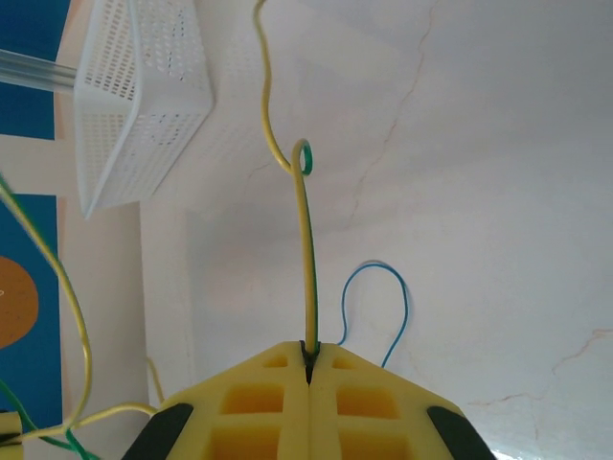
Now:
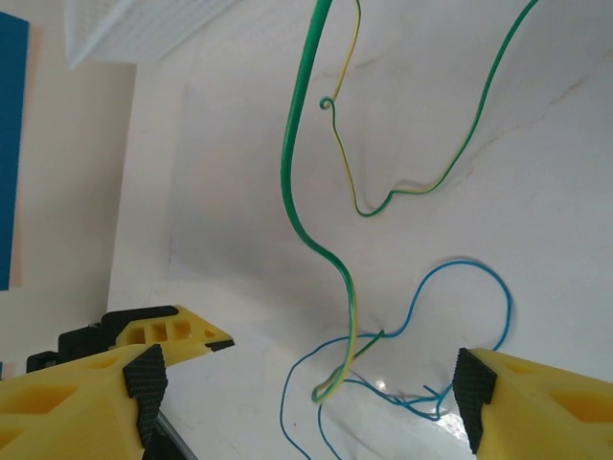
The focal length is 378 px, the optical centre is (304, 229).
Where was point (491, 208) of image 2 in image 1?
[373, 225]
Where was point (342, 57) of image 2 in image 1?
[263, 153]
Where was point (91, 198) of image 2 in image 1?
[122, 321]
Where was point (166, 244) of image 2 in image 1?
[182, 340]
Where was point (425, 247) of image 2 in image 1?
[345, 270]
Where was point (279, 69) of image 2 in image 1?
[228, 174]
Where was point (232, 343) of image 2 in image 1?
moved
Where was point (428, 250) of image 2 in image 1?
[347, 271]
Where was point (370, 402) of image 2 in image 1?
hidden
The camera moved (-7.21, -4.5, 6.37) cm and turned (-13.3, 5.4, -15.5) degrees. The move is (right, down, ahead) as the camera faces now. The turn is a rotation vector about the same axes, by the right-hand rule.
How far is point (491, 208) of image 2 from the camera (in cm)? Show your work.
Match in image 1: (373, 225)
Lens distortion: small
Corrected for the turn = (373, 225) rotated by (13.3, -5.4, 15.5) degrees = (349, 151)
Parallax in x = 349 − 491 = -142 px
Pixels from centre = 349 − 304 = 45 px
Depth = (focal length × move right − pixels from centre × move ahead) / parallax = (378 × (-7.21) − 45 × 6.37) / (-142) = (-2725.38 − 286.65) / (-142) = -3012.03 / (-142) = 21.2 cm
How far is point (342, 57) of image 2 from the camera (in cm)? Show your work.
Match in image 1: (263, 153)
Lens distortion: small
Corrected for the turn = (263, 153) rotated by (13.3, -5.4, 15.5) degrees = (259, 40)
Parallax in x = 259 − 342 = -83 px
Pixels from centre = 259 − 304 = -45 px
Depth = (focal length × move right − pixels from centre × move ahead) / parallax = (378 × (-7.21) − (-45) × 6.37) / (-83) = (-2725.38 − (-286.65)) / (-83) = -2438.73 / (-83) = 29.4 cm
